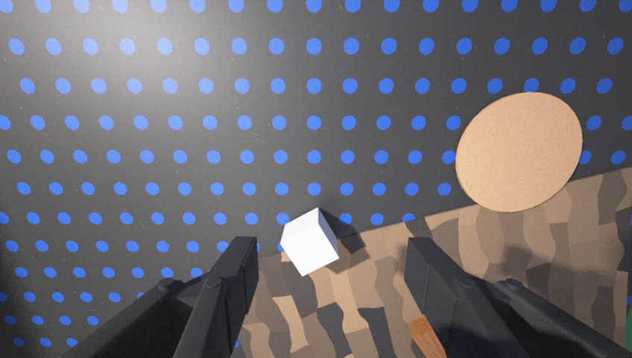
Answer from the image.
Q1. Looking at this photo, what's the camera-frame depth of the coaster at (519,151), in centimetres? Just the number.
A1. 21.5

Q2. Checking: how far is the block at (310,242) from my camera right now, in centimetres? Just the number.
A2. 20.6

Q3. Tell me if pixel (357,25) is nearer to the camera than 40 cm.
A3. yes

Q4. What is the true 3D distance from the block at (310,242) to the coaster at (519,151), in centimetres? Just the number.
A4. 18.5

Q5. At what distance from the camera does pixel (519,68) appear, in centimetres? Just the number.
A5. 20.4

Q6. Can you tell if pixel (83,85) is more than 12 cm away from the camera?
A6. yes

